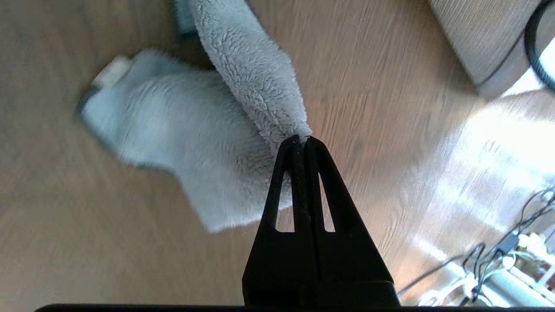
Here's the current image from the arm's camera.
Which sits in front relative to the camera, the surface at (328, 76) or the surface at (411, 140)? surface at (328, 76)
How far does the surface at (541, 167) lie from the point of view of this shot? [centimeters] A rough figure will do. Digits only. 93
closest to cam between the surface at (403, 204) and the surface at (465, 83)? surface at (465, 83)
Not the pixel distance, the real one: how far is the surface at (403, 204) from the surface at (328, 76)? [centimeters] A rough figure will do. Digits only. 34
